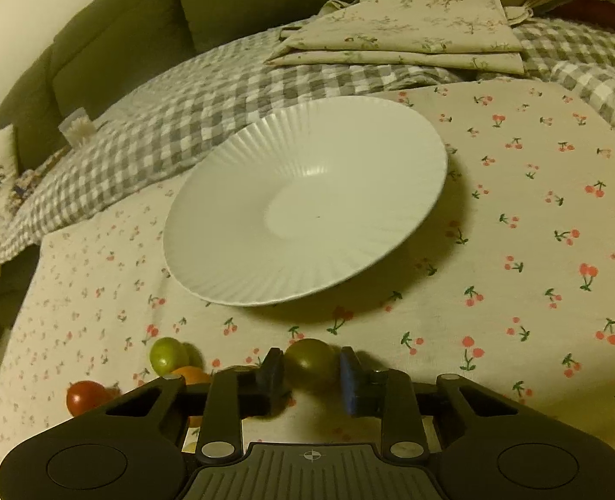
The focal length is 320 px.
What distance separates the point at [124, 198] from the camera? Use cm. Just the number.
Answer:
40.1
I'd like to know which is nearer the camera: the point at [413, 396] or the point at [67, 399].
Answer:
point at [413, 396]
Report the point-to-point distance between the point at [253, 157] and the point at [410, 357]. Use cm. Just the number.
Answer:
21.6
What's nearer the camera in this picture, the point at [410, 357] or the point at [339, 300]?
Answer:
point at [410, 357]
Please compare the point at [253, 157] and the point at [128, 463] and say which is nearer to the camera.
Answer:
point at [128, 463]
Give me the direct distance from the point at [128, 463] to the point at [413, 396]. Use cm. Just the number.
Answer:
7.1
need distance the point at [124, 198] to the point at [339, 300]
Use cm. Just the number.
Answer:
36.4
